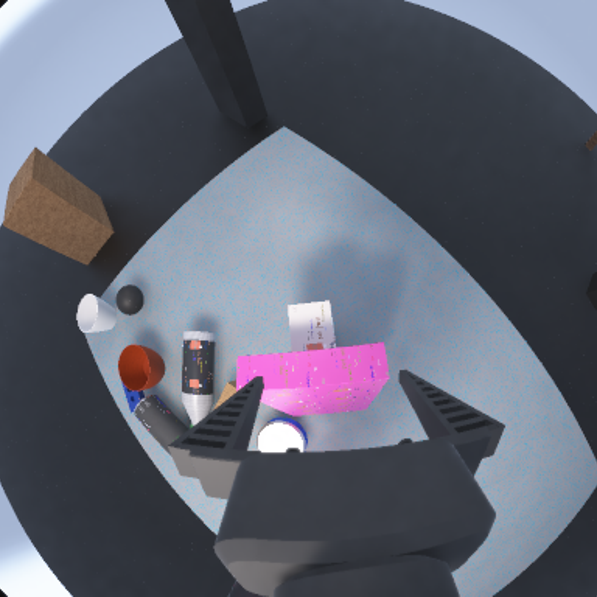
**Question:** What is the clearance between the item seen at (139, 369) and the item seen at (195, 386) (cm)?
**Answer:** about 5.7 cm

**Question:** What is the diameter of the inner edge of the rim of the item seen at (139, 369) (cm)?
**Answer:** about 8.8 cm

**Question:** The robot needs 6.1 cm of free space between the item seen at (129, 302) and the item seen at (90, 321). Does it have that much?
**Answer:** no

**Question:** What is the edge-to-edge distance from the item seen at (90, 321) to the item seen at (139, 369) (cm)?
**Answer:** about 10.6 cm

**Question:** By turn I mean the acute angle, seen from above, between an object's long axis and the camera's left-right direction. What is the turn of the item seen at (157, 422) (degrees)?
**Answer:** about 37 deg

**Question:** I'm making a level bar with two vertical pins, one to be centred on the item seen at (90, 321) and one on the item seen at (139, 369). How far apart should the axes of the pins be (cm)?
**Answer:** about 19.5 cm

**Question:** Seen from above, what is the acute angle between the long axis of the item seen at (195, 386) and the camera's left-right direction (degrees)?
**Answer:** about 89 deg

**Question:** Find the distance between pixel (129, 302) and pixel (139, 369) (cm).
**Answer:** about 14.3 cm

